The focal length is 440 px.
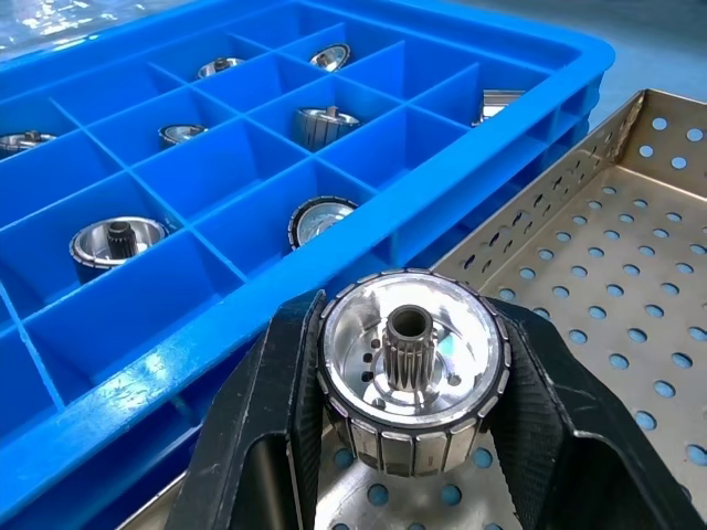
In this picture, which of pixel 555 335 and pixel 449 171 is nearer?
pixel 555 335

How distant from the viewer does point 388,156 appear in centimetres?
20.0

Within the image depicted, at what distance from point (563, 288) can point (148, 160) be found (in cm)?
17.9

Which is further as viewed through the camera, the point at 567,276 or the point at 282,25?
the point at 282,25

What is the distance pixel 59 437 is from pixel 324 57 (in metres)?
0.232

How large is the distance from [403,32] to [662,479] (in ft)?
0.818

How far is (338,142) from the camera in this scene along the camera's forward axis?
17.8 centimetres

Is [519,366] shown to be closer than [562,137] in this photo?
Yes

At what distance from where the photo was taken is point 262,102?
248mm

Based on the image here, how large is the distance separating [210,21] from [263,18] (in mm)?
36

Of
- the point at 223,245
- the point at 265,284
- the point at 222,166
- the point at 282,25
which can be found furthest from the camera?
the point at 282,25

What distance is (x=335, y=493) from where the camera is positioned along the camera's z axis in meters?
0.128

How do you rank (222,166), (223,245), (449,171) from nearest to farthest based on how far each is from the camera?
(449,171), (223,245), (222,166)

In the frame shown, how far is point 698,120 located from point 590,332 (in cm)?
11.8

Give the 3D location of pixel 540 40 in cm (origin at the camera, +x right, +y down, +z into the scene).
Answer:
(9.1, -10.5, 19.9)

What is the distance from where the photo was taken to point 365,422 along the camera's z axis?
71 millimetres

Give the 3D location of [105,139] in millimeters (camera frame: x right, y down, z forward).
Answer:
(-114, -59, 202)

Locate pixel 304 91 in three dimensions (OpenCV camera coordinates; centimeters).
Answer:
(-2.1, -8.7, 21.4)

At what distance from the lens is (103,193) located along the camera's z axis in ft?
0.558

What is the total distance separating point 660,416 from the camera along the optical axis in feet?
0.450

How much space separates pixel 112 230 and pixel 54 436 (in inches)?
3.63

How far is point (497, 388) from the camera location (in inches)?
2.86

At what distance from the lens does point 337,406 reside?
0.073m
